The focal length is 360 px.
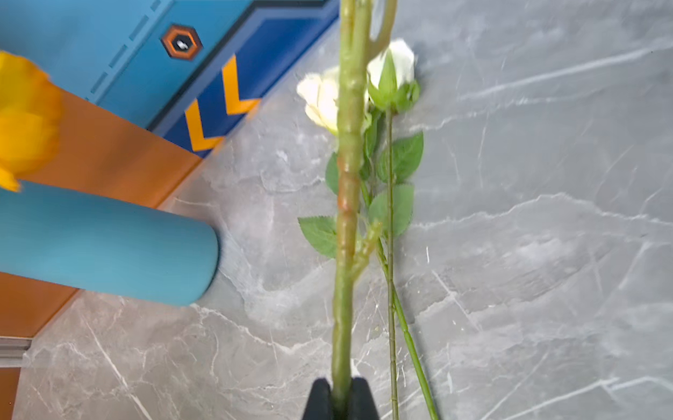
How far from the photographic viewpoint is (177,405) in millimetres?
416

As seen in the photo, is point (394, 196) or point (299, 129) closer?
point (394, 196)

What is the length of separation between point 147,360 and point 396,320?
1.192ft

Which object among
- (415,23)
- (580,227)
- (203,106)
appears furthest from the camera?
(203,106)

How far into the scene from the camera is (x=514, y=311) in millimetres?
237

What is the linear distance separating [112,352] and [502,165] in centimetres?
56.9

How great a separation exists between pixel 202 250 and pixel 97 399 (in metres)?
0.292

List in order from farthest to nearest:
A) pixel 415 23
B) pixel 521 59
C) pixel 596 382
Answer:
pixel 415 23
pixel 521 59
pixel 596 382

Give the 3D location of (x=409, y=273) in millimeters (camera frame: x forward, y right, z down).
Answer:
(289, 58, 46)

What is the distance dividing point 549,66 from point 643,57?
5.4cm

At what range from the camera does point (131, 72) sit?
44.6cm

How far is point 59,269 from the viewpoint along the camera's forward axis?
0.333 m

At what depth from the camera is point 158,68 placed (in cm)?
45.4

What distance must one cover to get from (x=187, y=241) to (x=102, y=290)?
91 millimetres

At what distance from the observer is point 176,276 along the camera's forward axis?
402mm

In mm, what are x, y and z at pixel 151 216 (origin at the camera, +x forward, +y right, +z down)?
(392, -198, 5)

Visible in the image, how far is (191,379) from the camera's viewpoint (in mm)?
414

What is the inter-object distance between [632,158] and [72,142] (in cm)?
61.0

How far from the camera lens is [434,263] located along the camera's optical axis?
279 millimetres

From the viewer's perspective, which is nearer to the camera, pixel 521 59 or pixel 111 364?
pixel 521 59

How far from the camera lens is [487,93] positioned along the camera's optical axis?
0.290 meters

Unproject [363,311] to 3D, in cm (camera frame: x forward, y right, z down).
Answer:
(30.4, 2.2, 7.8)

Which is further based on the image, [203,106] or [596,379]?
[203,106]
